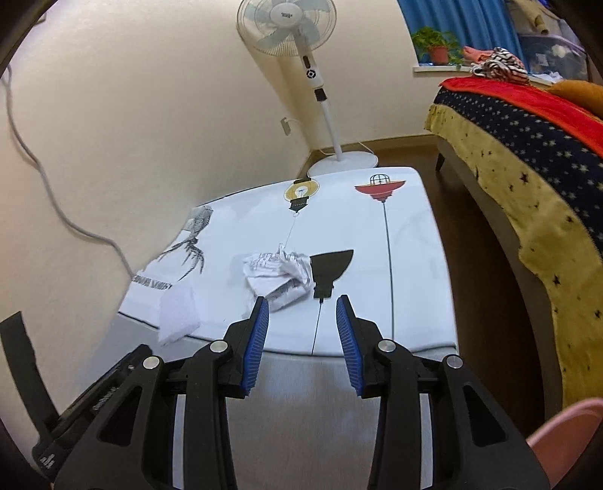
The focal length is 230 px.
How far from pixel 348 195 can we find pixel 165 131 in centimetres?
44.2

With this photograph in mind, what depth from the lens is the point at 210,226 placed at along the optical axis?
433 mm

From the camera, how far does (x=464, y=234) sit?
0.670 meters

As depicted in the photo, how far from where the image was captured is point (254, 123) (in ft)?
2.638

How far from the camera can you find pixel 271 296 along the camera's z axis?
22.4cm

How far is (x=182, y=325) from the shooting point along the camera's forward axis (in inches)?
9.93

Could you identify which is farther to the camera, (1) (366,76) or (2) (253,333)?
(1) (366,76)

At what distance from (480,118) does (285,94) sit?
105.0 cm

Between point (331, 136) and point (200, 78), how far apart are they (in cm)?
75.8

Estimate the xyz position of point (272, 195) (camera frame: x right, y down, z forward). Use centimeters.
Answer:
(-5.4, -9.8, 42.3)

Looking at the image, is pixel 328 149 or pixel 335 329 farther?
pixel 328 149

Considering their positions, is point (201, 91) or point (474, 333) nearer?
point (474, 333)

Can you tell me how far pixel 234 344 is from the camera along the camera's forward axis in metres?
0.084

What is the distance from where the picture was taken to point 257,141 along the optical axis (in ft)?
2.715

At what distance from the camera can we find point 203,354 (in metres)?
0.073

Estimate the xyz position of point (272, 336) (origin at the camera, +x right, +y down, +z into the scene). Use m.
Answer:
(-0.028, 0.084, 0.209)

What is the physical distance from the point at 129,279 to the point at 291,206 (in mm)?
332

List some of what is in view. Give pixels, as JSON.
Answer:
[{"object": "standing fan", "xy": [298, 42]}]
